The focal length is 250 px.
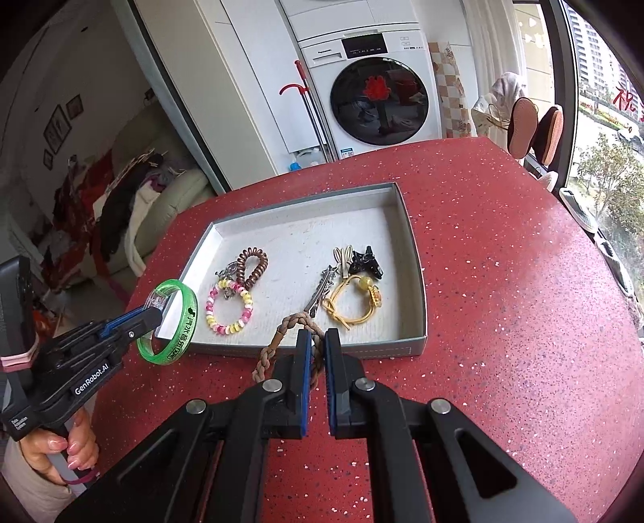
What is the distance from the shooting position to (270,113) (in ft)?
3.59

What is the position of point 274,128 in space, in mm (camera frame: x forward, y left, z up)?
(1141, 215, 778)

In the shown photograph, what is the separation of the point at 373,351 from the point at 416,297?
0.06 metres

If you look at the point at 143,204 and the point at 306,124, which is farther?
the point at 306,124

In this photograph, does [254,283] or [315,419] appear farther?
[254,283]

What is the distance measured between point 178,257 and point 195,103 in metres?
0.83

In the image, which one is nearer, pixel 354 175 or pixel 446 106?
pixel 354 175

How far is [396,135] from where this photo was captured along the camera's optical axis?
3.563ft

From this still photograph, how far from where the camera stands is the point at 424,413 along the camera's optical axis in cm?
6.1

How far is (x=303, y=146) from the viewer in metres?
1.25

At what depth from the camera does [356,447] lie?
151 mm

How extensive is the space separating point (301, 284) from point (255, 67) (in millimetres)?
1239

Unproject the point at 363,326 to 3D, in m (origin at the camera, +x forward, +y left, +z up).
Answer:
(0.214, -0.043, -0.046)

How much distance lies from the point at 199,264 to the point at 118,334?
0.21m

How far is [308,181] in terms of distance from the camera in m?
0.43

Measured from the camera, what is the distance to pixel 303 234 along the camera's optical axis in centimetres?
32.3

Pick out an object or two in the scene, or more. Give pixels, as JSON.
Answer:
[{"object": "brown braided bracelet", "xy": [281, 329]}]

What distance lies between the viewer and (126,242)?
89.7 centimetres
